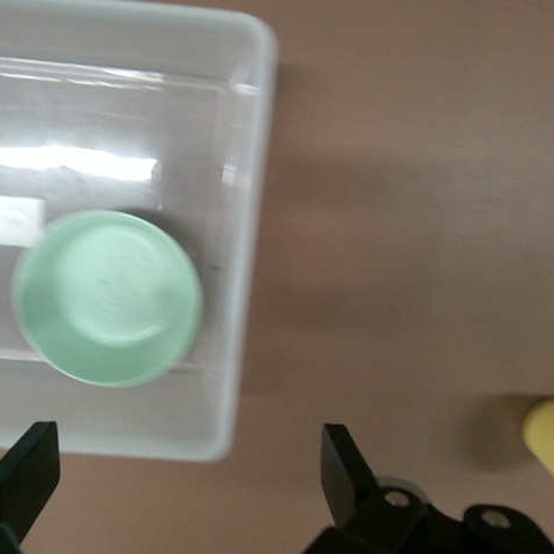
The bowl located at 110,299 lies ahead of the gripper tips, along the gripper axis, by 18cm.
Horizontally, the bowl located at 110,299 is offset from the gripper to the left.
In the wrist camera image, pointing straight at the bowl located at 110,299 requires the gripper to move up.
